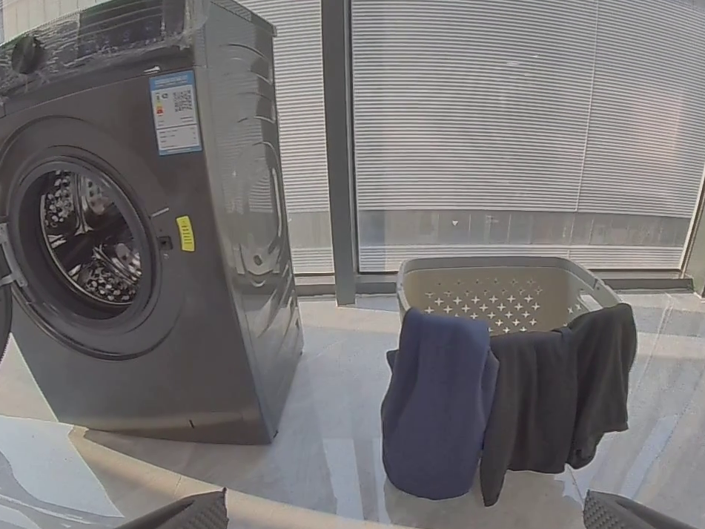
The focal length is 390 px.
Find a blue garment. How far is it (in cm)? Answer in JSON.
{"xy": [436, 407], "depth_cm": 57.0}
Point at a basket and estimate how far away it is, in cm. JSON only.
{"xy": [515, 292], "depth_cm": 81.4}
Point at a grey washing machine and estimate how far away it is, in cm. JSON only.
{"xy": [115, 229], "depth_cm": 66.2}
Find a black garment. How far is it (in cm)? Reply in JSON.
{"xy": [560, 395], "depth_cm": 58.2}
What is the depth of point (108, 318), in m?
0.62
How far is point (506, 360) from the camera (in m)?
0.56
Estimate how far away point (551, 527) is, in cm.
60.3
